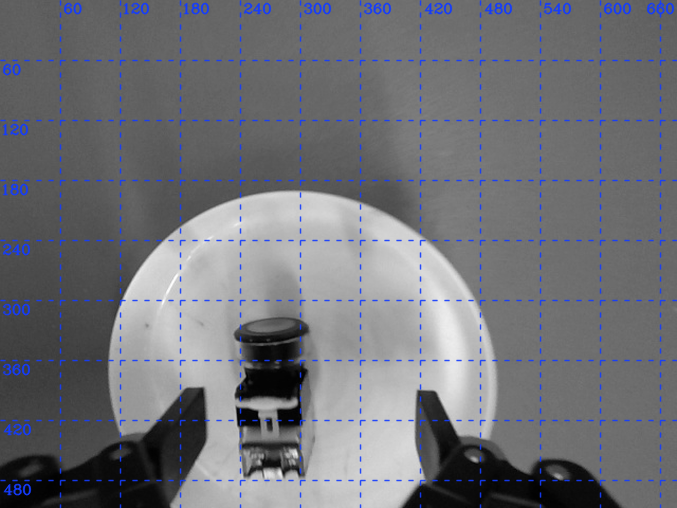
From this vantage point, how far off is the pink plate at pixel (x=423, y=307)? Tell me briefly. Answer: The camera is 0.195 m from the pink plate at pixel (x=423, y=307).
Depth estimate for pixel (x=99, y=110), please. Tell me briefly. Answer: Estimated at 0.200 m.
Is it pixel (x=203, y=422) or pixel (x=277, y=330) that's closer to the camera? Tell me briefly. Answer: pixel (x=203, y=422)
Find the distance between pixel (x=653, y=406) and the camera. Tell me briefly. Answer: It's about 0.200 m away.
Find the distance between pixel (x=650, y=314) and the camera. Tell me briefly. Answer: Somewhere near 0.195 m.
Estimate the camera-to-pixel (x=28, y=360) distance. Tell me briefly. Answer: Around 0.219 m.
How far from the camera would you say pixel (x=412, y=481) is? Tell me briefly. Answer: It's roughly 0.205 m from the lens.
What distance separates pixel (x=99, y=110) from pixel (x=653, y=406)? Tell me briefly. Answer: 0.310 m or so.
